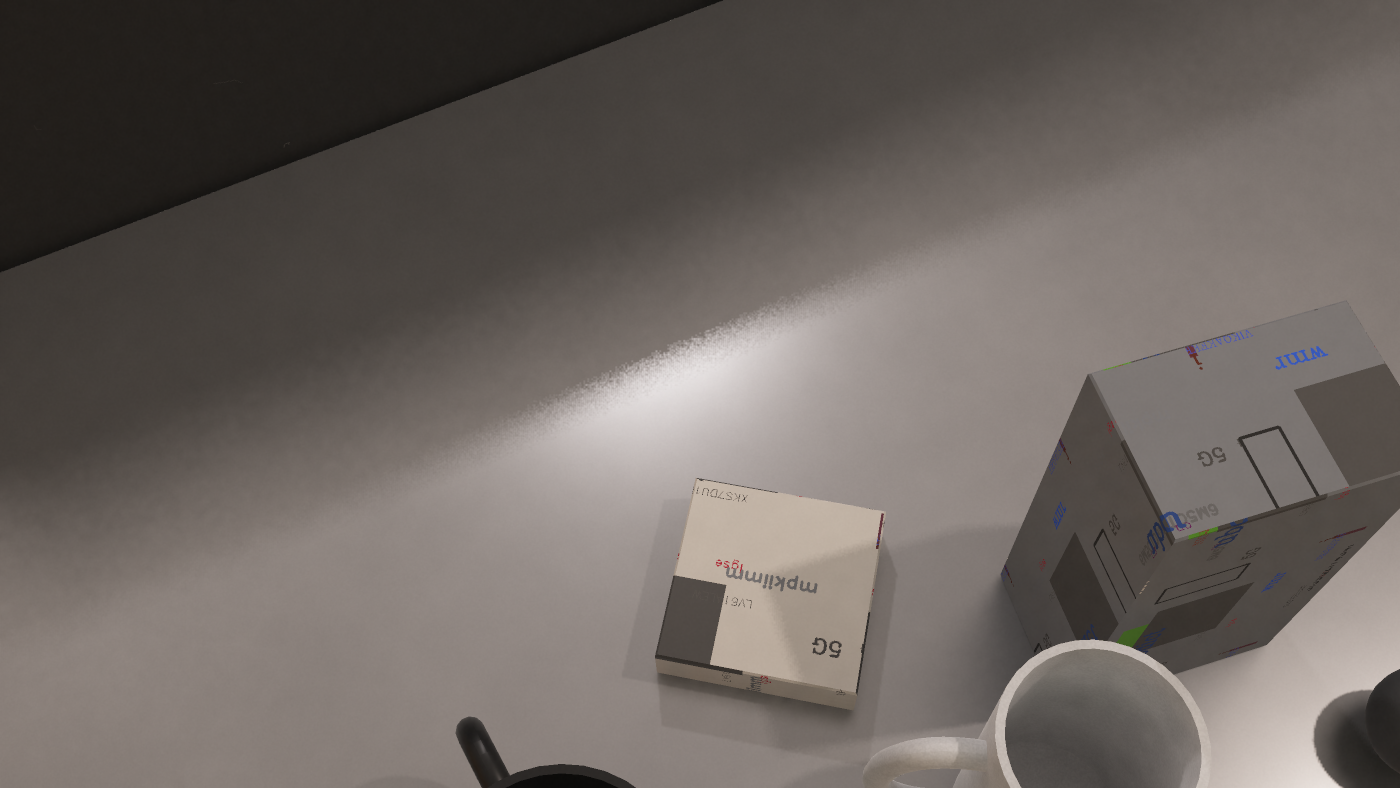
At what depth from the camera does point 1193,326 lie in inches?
25.68

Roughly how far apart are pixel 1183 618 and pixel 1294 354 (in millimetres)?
104

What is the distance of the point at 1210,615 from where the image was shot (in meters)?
0.510

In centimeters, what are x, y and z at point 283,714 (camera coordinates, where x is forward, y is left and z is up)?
(57.4, 16.4, -12.6)

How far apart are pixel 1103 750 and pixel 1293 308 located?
24.0 cm

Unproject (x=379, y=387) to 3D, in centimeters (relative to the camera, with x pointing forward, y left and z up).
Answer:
(64.4, 14.2, 0.3)

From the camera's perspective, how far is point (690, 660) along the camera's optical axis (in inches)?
22.04

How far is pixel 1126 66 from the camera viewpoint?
72.6 cm

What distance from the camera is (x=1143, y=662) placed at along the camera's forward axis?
0.462 meters

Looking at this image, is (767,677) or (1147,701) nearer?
(1147,701)

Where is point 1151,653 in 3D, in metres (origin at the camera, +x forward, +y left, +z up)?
(0.532, -0.165, -0.095)

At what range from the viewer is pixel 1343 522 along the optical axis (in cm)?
45.9

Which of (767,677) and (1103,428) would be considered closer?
(1103,428)

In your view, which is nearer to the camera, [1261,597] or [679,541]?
[1261,597]

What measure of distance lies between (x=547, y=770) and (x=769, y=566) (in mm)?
147

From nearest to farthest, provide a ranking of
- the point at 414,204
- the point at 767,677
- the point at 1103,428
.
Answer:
the point at 1103,428
the point at 767,677
the point at 414,204

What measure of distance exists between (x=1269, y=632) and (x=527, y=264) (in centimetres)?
35.4

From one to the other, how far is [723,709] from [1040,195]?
290 mm

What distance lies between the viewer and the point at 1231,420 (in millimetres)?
441

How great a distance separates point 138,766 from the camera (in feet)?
1.853

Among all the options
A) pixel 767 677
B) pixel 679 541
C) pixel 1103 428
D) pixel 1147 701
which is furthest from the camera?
pixel 679 541

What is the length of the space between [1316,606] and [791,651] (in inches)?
8.49

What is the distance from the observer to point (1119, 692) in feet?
1.606
